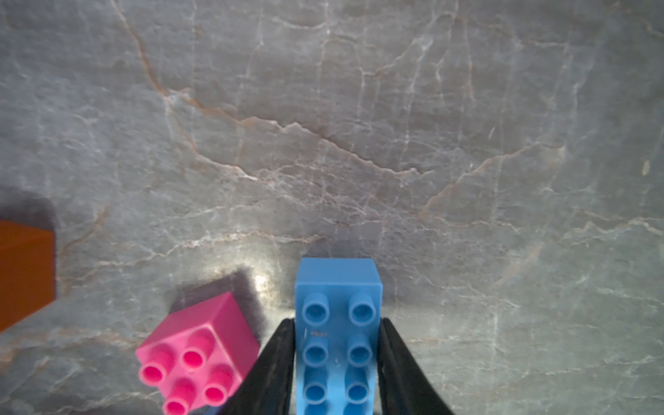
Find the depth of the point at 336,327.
It's 8.5 cm away.
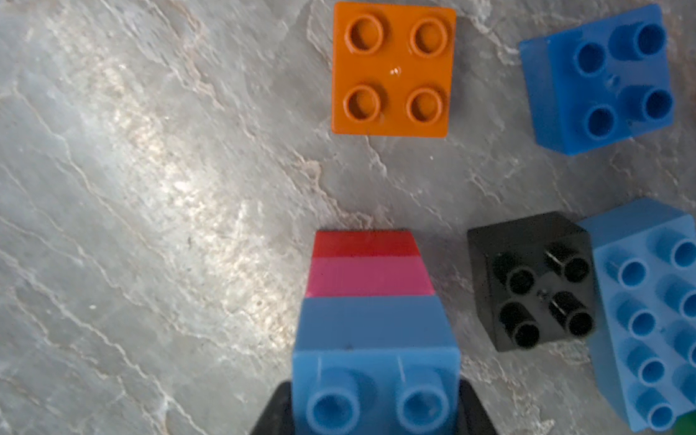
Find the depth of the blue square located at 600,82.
It's 10.8 cm away.
